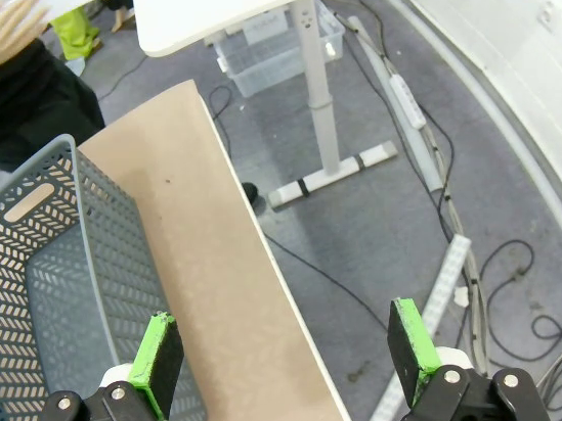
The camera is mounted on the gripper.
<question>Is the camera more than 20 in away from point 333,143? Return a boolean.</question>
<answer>true</answer>
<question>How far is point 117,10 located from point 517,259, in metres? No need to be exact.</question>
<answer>That's roughly 2.55 m.</answer>
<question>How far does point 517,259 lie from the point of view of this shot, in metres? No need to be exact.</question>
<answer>1.12 m.</answer>
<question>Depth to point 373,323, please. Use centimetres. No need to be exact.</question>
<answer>I'd say 116 cm.</answer>
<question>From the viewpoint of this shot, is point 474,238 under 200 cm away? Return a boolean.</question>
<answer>true</answer>
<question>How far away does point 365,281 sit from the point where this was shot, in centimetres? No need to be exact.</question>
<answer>Estimated at 122 cm.</answer>
